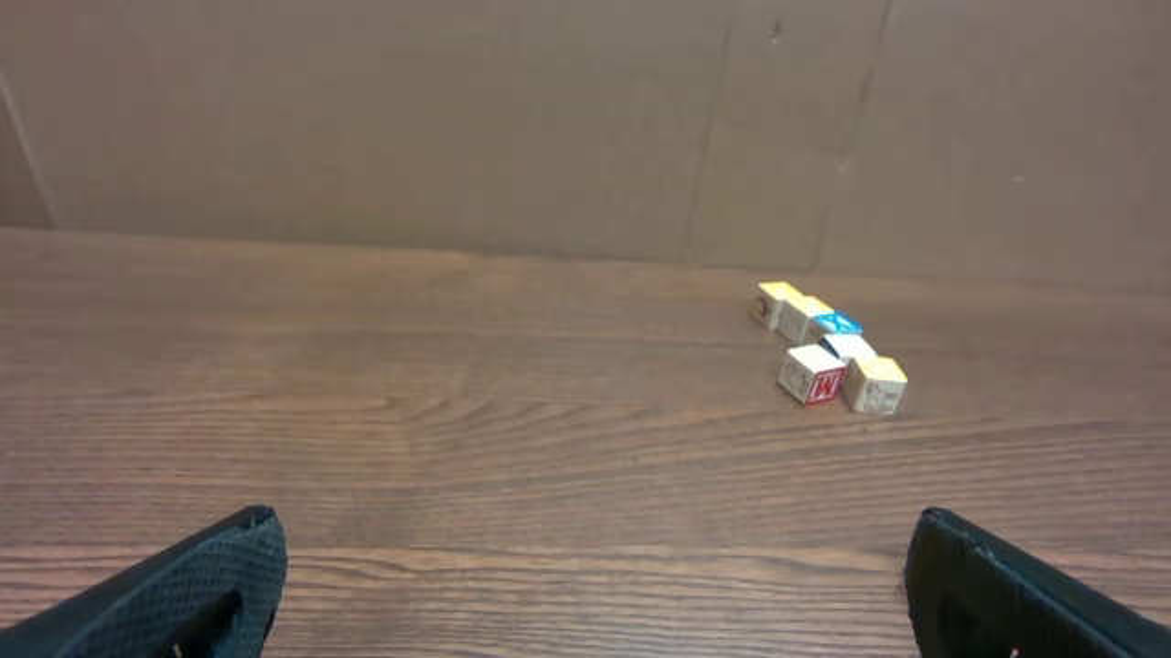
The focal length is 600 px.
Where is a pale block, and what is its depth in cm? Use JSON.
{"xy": [811, 377], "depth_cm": 41.8}
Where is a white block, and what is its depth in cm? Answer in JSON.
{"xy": [875, 381], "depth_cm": 41.2}
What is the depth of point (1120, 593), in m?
0.304
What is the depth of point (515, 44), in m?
0.528
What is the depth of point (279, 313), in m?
0.475
